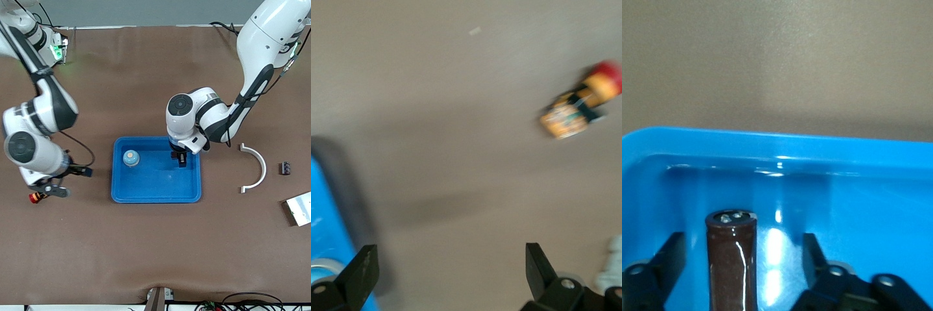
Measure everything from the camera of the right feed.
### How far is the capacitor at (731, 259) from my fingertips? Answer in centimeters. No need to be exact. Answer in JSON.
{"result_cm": 3}

